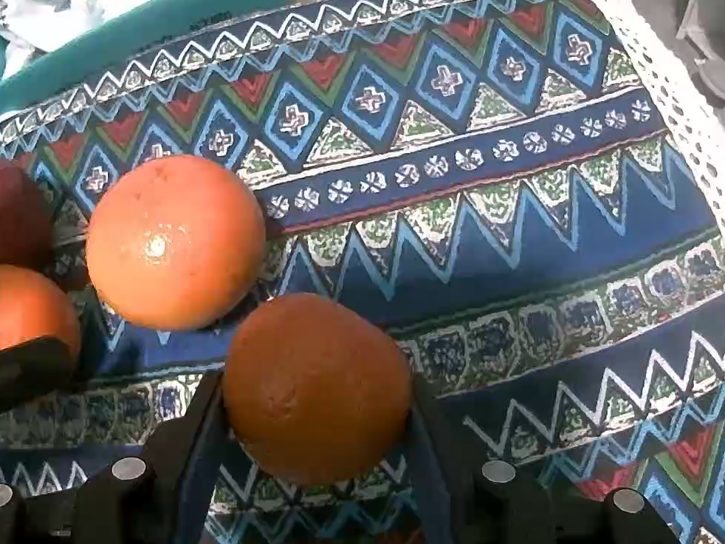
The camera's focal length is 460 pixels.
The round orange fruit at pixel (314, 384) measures 4.4 cm across.
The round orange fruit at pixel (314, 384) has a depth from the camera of 9.1 cm.
